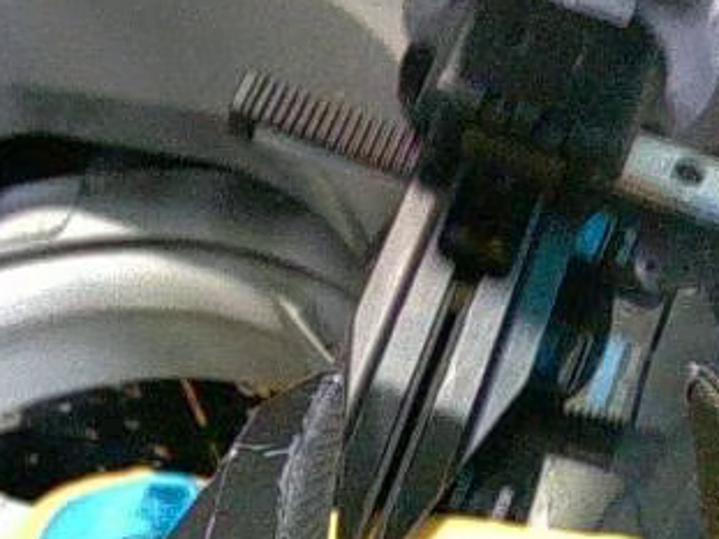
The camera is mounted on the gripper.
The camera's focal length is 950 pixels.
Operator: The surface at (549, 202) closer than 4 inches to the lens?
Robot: No.
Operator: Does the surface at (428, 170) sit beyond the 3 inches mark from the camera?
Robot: Yes.
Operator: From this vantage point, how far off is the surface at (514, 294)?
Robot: 5.9 inches.
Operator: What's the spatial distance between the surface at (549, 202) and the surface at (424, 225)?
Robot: 0.8 inches.
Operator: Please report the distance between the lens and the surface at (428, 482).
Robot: 5.3 inches.
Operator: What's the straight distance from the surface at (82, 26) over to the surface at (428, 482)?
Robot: 11.3 inches.
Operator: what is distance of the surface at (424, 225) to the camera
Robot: 6.1 inches.
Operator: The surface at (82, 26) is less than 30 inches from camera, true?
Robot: Yes.
